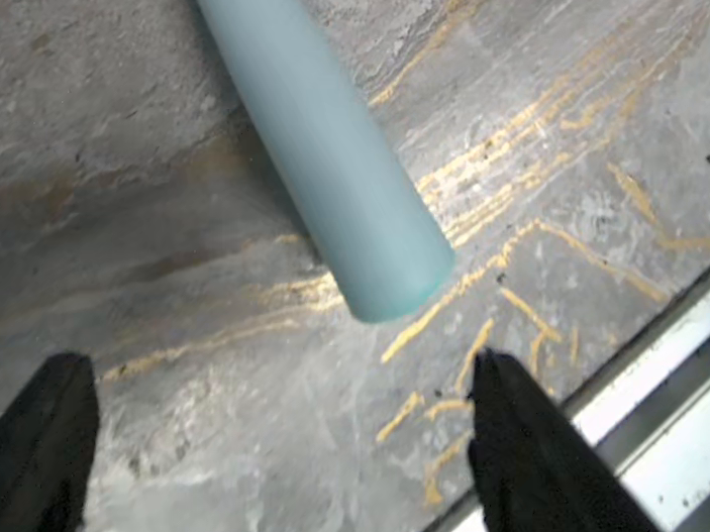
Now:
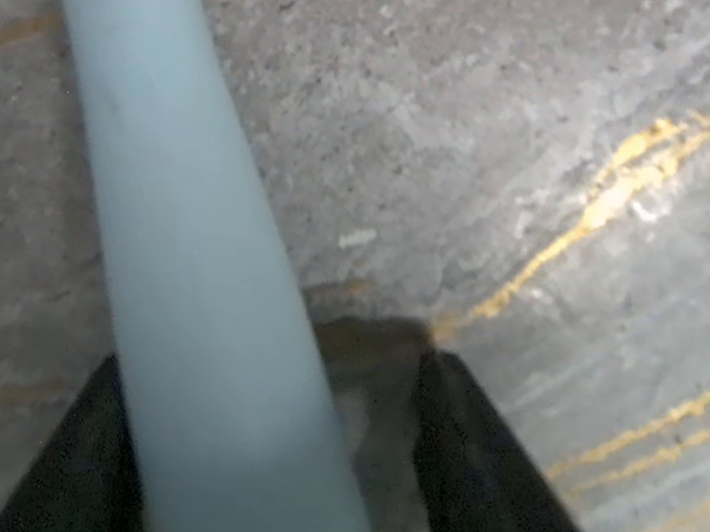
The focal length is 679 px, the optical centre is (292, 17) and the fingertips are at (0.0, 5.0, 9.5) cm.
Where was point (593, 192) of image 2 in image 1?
[432, 27]
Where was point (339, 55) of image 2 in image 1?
out of view
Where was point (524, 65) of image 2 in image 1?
out of view
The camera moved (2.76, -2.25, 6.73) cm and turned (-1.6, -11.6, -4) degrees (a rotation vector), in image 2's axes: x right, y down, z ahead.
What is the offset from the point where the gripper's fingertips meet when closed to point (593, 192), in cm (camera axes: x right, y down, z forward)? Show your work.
Match in image 1: (432, 27)
Lens distortion: small
Without the rotation = (432, 27) rotated by (1.6, 11.6, 4) degrees = (583, 23)
Parallax in y = 23 − 192 = -169 px
Pixels from centre = 23 − 17 = 6 px
Depth = (focal length × move down − pixels from centre × move ahead) / parallax = (679 × (-2.25) − 6 × 6.73) / (-169) = (-1527.75 − 40.38) / (-169) = -1568.13 / (-169) = 9.3 cm
Right of the camera ≈ 4.1 cm
Down from the camera ≈ 2.2 cm
From the fingertips = (right, down, depth) − fingertips = (4.1, 2.2, 9.3) − (0.0, 5.0, 9.5) = (4.1, -2.8, -0.2) cm
Between the fingers? no
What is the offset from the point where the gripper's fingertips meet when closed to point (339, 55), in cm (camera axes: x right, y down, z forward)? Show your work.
Match in image 1: out of view, so can't triangulate
Estimated depth ≈ 10.0 cm
Right of the camera = (x − centre x) × depth / focal length = (339 − 292) × 10.0 / 679 = 0.7 cm
Down from the camera = (y − centre y) × depth / focal length = (55 − 17) × 10.0 / 679 = 0.6 cm
From the fingertips = (right, down, depth) − fingertips = (0.7, 0.6, 10.0) − (0.0, 5.0, 9.5) = (0.7, -4.4, 0.5) cm
Between the fingers? no
